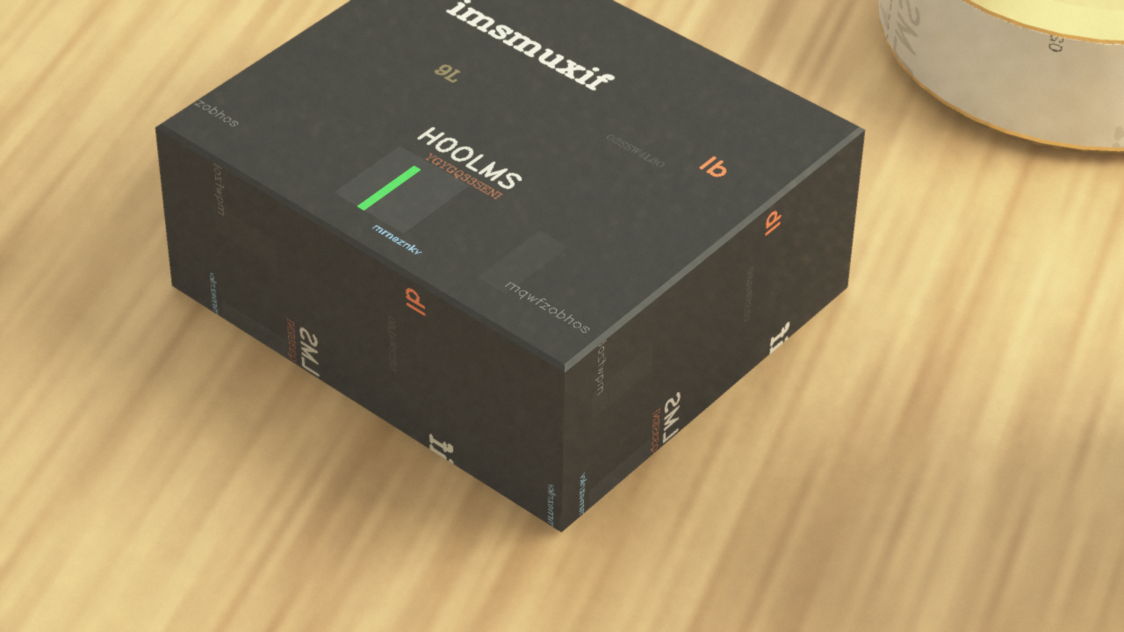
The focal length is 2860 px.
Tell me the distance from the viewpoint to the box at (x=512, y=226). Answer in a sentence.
The estimated depth of the box at (x=512, y=226) from the camera is 48.7 cm.
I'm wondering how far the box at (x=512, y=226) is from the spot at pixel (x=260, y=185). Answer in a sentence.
Measured in 3D, the distance from the spot at pixel (x=260, y=185) to the box at (x=512, y=226) is 4.5 cm.
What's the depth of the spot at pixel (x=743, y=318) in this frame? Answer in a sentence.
The camera depth at the spot at pixel (x=743, y=318) is 50.5 cm.
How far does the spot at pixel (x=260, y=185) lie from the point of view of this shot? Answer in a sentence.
The depth of the spot at pixel (x=260, y=185) is 49.4 cm.
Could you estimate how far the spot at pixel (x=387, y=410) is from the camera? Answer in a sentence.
Seen from the camera, the spot at pixel (x=387, y=410) lies at a depth of 50.5 cm.
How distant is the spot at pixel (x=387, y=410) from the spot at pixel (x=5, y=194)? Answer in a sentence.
The distance of the spot at pixel (x=5, y=194) from the spot at pixel (x=387, y=410) is about 9.9 cm.
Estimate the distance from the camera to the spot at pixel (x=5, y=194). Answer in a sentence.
The image puts the spot at pixel (x=5, y=194) at a depth of 55.2 cm.
